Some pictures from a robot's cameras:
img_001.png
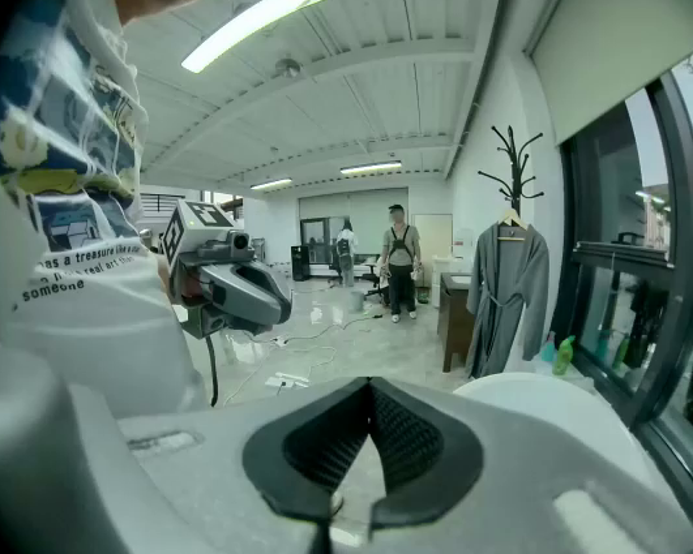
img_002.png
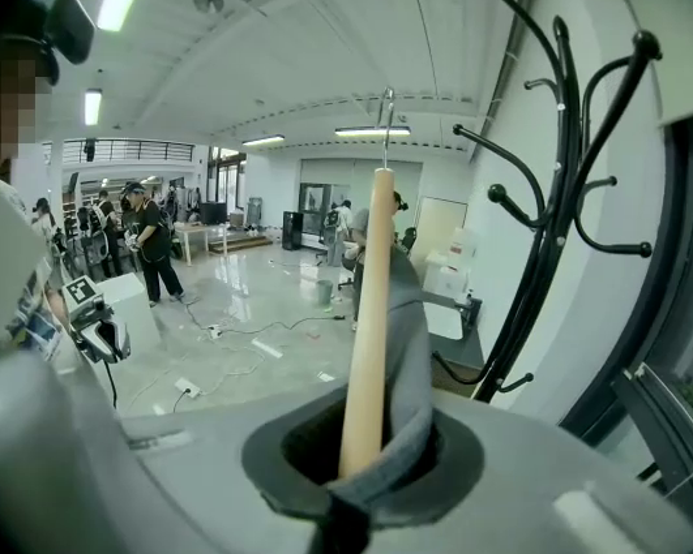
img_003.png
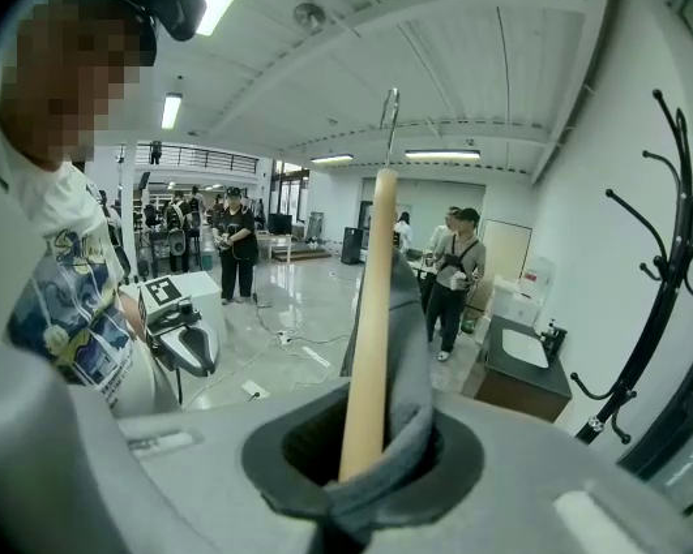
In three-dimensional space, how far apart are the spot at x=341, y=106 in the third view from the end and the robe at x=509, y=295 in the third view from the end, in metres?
2.79 meters or so.
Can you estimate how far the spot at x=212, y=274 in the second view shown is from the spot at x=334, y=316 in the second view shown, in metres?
Approximately 2.41 meters.
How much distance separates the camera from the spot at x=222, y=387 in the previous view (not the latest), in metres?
Roughly 1.28 meters.
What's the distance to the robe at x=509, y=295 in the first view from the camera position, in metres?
Depth: 0.76 meters.
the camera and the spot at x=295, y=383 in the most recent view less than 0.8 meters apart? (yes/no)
No
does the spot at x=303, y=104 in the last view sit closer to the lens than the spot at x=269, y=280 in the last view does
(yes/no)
Yes
